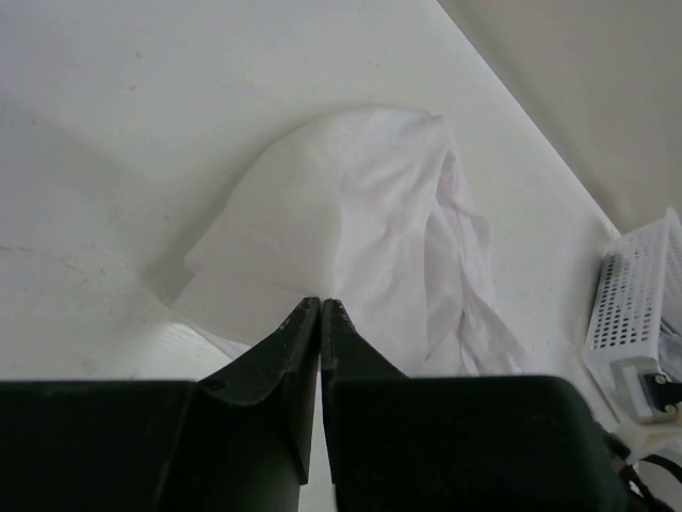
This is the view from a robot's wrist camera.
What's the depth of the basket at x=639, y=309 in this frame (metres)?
Approximately 0.576 metres
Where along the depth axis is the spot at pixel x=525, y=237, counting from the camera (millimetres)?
Approximately 561 millimetres
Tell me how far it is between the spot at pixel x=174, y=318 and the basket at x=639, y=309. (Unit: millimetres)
Approximately 618 millimetres
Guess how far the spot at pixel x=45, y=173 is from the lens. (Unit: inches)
Approximately 8.9 inches
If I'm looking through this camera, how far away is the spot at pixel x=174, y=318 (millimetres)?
Approximately 257 millimetres
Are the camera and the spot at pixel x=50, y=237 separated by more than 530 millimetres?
No
